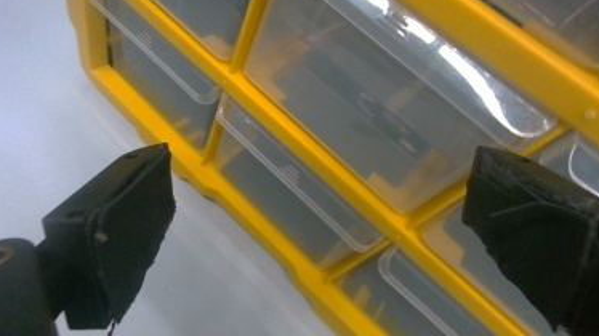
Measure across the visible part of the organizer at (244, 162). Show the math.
True span ≈ 11.0 cm
Edges: (222, 135), (352, 252)
Span in the image = √((352 - 222)² + (252 - 135)²) = 175 px
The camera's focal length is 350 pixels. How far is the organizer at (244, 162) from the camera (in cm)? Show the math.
Depth = focal length · true span / span in the image = 350 · 11.0 / 175 = 22.0 cm
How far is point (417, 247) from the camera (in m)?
0.168
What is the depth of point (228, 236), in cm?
26.2
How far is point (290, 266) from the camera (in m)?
0.246
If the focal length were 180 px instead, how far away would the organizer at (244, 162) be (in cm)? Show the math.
Depth = focal length · true span / span in the image = 180 · 11.0 / 175 = 11.3 cm
